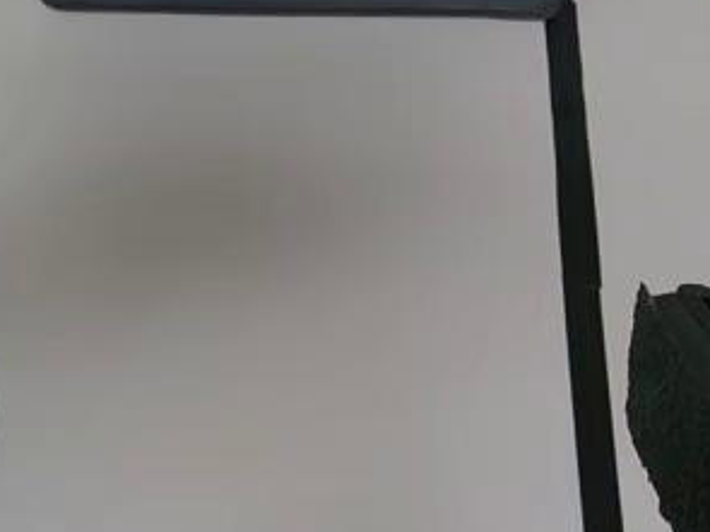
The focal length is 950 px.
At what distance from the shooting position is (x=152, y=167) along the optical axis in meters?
0.49

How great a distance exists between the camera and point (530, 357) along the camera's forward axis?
1.471 feet

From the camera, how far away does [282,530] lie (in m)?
0.42

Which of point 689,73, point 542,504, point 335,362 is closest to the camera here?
point 542,504

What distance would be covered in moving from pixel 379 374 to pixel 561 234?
4.63 inches

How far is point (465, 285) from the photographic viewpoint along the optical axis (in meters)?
0.46

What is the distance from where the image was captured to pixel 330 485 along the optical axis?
425 mm

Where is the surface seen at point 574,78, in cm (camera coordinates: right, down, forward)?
(12.0, -10.3, 51.3)

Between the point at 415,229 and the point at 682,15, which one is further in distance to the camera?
the point at 682,15

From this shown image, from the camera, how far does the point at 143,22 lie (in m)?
0.53

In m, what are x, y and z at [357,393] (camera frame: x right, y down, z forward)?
(0.001, 0.059, 0.442)

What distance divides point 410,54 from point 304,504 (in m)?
0.25

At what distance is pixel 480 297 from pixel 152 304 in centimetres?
15.9

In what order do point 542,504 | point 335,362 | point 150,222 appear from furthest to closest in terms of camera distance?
point 150,222 → point 335,362 → point 542,504

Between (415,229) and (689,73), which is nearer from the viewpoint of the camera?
(415,229)

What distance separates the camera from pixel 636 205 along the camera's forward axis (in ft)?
1.58

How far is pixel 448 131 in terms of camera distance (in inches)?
19.65

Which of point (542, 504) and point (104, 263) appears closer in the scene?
point (542, 504)

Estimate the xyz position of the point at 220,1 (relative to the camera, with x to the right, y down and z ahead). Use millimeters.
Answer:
(-74, -146, 520)

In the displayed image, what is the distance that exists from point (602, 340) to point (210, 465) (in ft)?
0.63

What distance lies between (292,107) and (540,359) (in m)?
0.19

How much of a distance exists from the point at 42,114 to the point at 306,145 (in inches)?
5.61

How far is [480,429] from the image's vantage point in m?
0.43
